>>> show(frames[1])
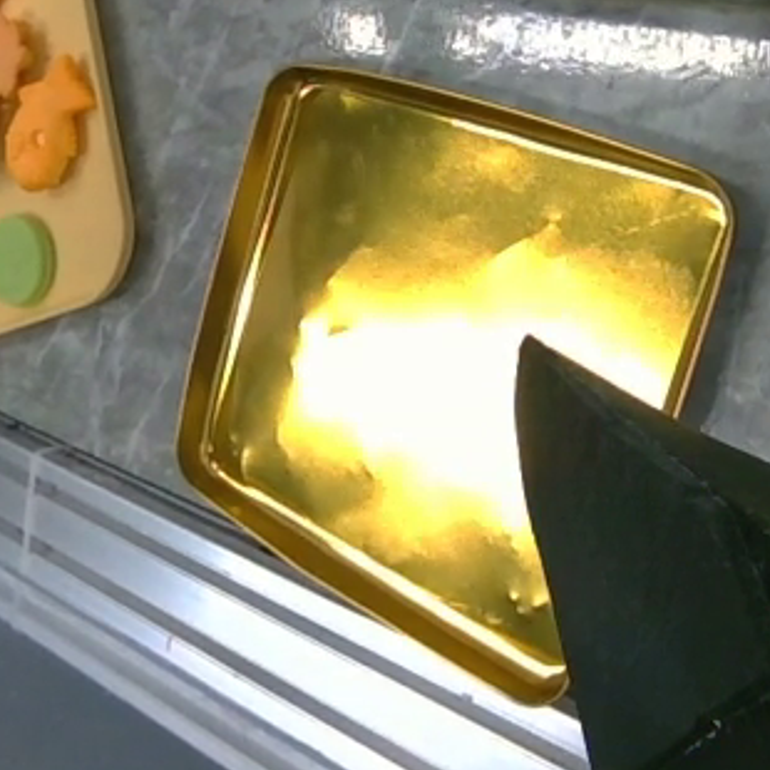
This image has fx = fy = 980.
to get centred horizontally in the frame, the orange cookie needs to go right.
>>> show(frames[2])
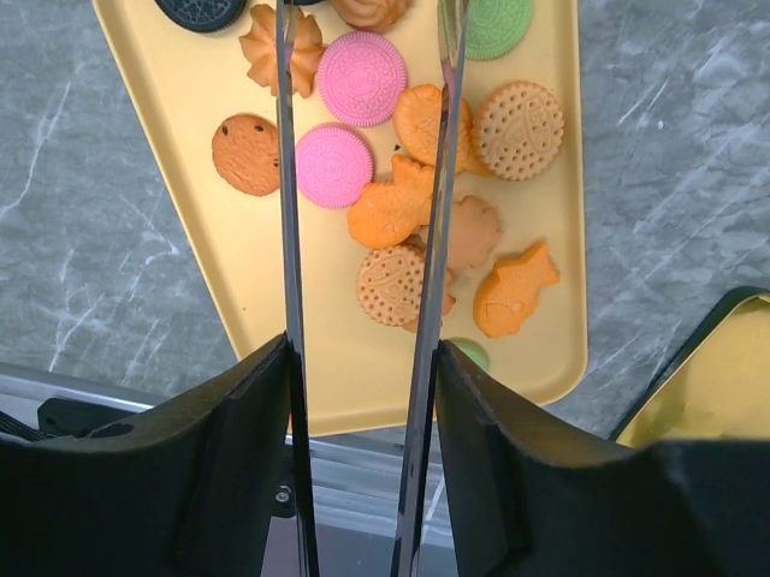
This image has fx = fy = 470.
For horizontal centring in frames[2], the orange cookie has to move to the left.
